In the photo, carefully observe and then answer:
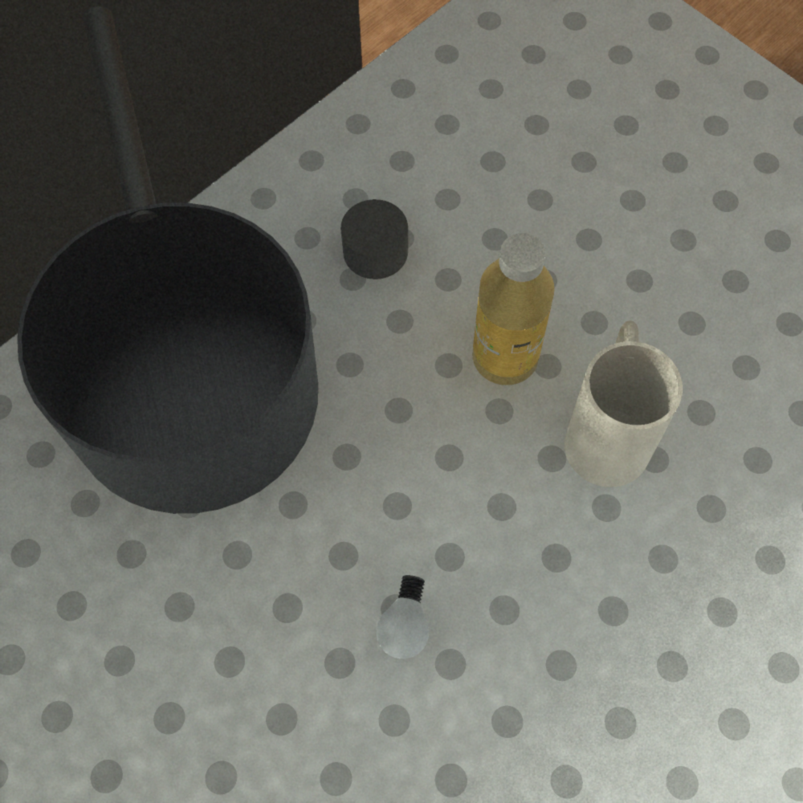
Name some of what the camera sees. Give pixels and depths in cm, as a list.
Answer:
- mug (627,398): 84.6 cm
- bottle (512,311): 78.2 cm

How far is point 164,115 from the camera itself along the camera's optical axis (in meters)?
1.374

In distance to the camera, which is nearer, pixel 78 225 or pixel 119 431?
pixel 119 431

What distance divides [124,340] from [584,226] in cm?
38.6

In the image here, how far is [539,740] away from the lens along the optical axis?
30.48 inches

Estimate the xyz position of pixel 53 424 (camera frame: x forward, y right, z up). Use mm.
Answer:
(748, -229, -15)

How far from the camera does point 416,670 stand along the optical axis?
794mm

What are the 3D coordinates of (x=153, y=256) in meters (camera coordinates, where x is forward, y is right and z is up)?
(0.869, -0.189, 0.111)

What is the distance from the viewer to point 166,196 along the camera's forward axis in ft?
4.895

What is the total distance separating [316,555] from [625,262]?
34.7cm

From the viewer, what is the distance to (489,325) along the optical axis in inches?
31.88

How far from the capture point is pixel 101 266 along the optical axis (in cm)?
84.7

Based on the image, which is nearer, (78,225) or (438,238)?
(438,238)

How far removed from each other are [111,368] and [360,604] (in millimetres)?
272

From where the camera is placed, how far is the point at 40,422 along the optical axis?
34.39 inches

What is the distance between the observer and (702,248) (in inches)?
36.72

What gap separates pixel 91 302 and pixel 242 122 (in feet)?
2.306
